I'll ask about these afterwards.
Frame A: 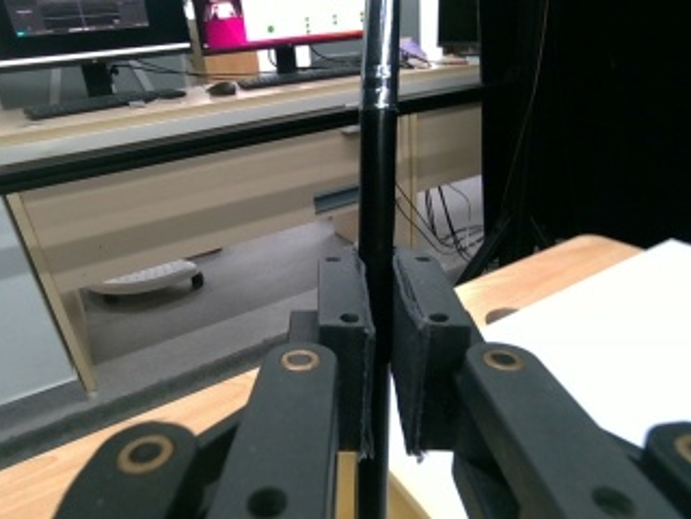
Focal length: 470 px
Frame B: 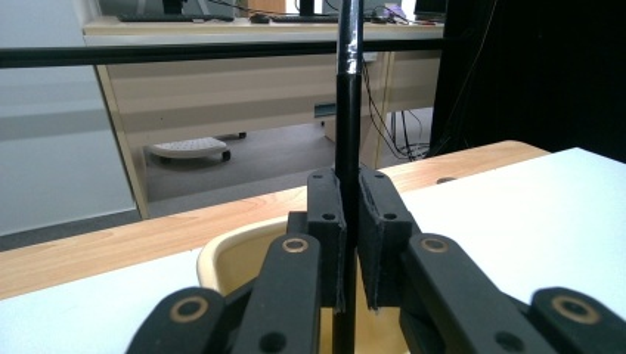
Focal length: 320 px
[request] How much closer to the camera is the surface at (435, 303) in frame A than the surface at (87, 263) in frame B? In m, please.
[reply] 0.21 m
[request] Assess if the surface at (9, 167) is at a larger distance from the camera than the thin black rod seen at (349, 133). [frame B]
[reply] yes
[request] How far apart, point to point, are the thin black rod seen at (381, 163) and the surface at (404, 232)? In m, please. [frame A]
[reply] 1.70 m
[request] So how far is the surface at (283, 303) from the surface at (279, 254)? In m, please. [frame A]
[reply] 0.45 m
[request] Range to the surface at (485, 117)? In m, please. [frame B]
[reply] 1.40 m
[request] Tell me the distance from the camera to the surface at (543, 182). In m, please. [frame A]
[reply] 1.46 m
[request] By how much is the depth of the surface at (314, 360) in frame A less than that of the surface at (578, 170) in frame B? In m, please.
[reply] 0.37 m
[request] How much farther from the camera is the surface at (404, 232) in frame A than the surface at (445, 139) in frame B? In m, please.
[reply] 0.33 m
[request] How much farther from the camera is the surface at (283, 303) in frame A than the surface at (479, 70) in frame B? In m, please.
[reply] 0.44 m
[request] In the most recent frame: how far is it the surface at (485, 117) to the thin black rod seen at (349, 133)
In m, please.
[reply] 1.52 m
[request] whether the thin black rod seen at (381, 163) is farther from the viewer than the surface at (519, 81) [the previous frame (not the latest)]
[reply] no
